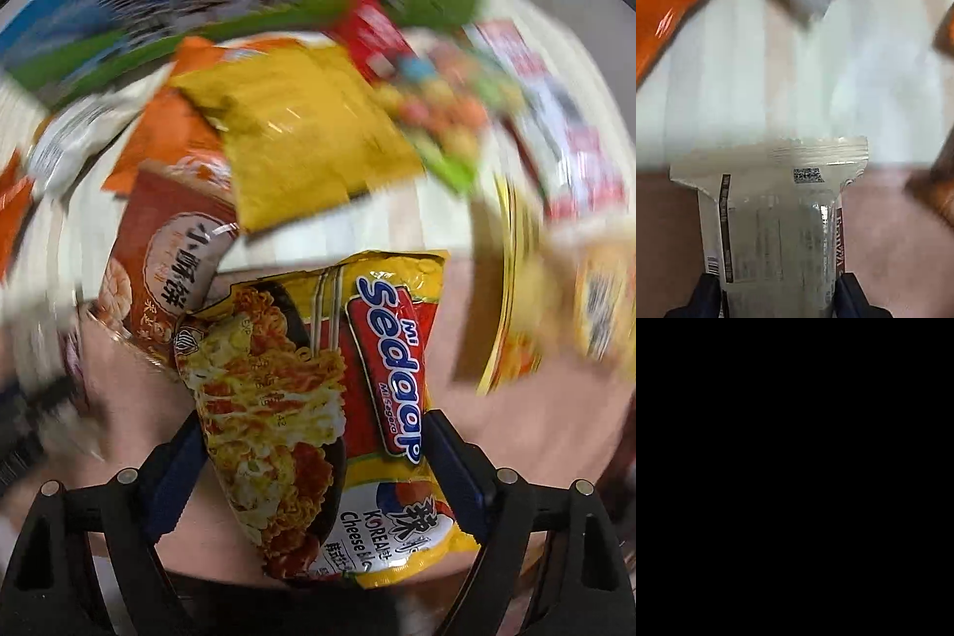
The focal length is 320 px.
Can you measure the spot at pixel 936,46 to the spot at pixel 739,284 (meters)? Leave out the unit. -> 0.135
Can you measure the spot at pixel 843,67 to the spot at pixel 856,114 (meters)? Leave out the unit. -> 0.022
Can you measure the spot at pixel 804,158 to the spot at pixel 728,297 (meters)? Leave out the unit. -> 0.052
How much extra distance from the camera does the spot at pixel 843,67 have compared with the spot at pixel 804,158 (meters)? Leave out the unit. -> 0.029
Could you estimate how far the spot at pixel 936,46 is from the camera (meters)? Leave out the unit. -> 0.136
How much distance separates the camera from the spot at pixel 739,284 (meters)? Leave out the unit. -> 0.095
So how far away from us is the spot at pixel 735,126 in this picture (meters)? Leave out the unit. -> 0.128
